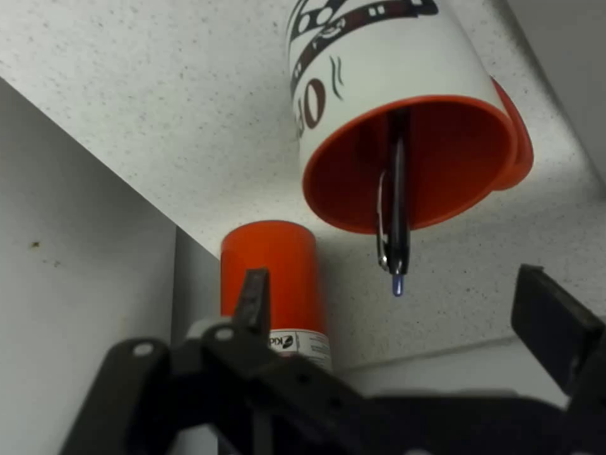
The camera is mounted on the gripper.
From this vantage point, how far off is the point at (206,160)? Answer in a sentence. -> The photo places the point at (206,160) at a depth of 30.6 centimeters.
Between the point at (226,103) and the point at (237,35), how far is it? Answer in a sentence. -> The direct distance between the point at (237,35) and the point at (226,103) works out to 4.5 centimeters.
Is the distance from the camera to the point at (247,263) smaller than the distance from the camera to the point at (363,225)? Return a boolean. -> False
